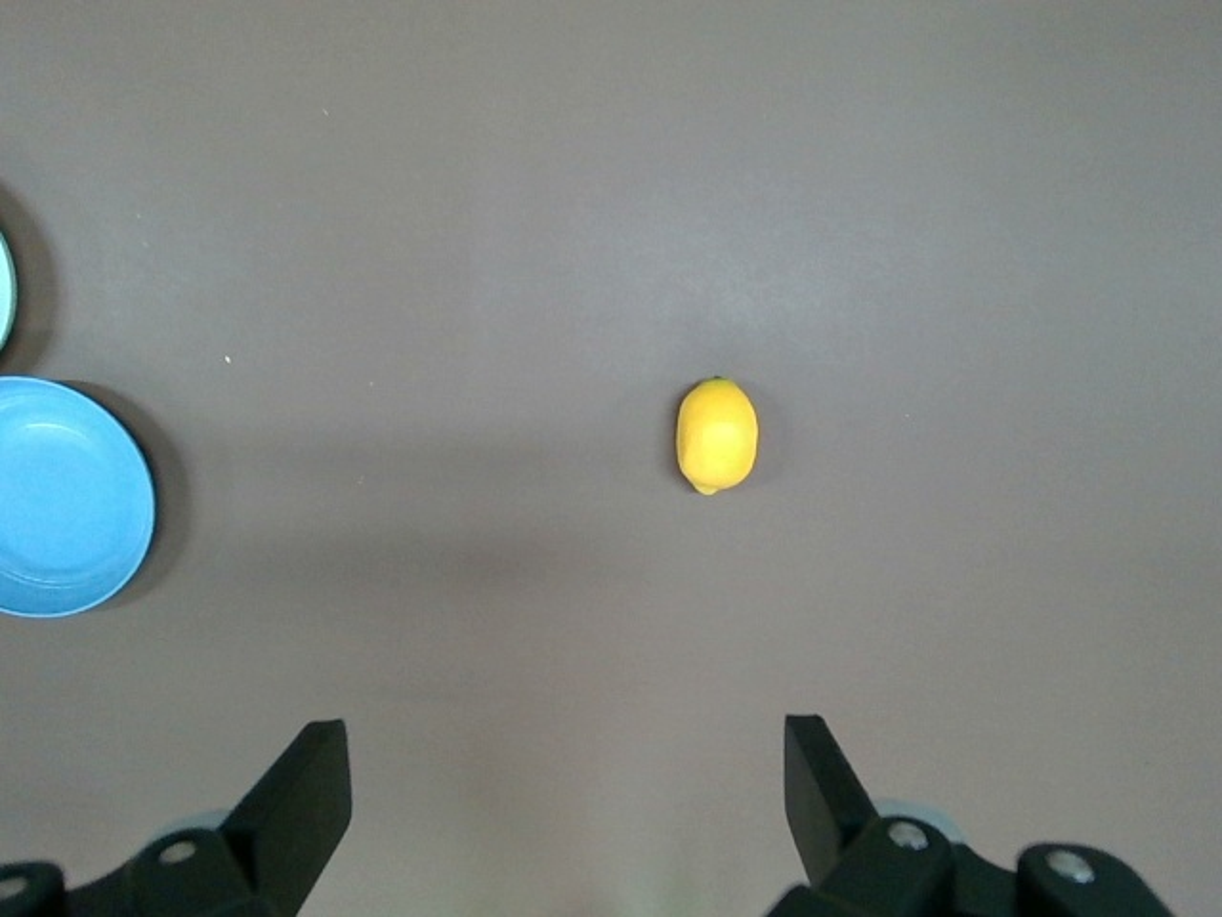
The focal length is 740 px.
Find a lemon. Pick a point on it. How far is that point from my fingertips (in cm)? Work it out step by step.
Where the fingertips would meet: pixel (567, 730), depth ≈ 16.4 cm
Lemon: pixel (718, 428), depth ≈ 54.9 cm
Ahead = object depth - fingertip depth = 54.9 - 16.4 = 38.5 cm
Right of the fingertips ≈ 8.7 cm
Down from the fingertips ≈ -8.4 cm
Straight-line distance = √(ahead² + right² + down²) = √(38.5² + 8.7² + (-8.4)²) = 40.4 cm
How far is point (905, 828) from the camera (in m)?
0.105
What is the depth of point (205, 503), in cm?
61.6
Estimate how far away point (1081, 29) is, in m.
0.559
